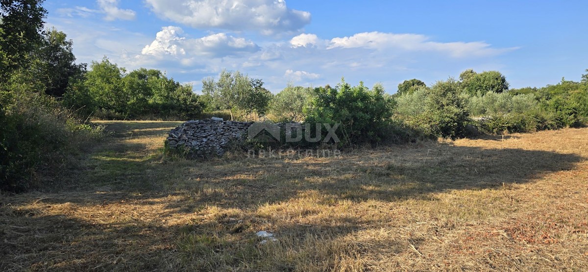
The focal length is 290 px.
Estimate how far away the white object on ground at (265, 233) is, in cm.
357.2
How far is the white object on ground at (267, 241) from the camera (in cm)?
336.5
